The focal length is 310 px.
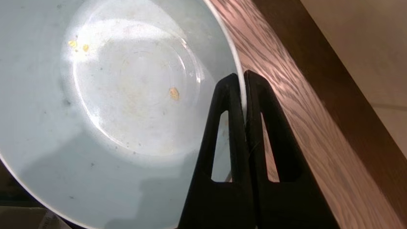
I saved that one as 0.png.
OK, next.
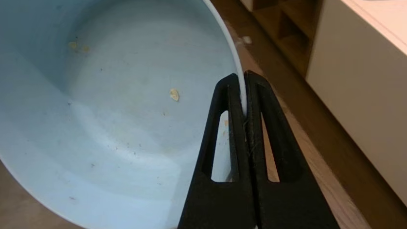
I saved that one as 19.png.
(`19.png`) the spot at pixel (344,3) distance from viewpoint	66.0 cm
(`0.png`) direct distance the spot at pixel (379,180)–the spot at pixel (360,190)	4.8 cm
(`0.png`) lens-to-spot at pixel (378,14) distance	37.2 cm
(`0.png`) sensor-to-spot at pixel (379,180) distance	68.3 cm
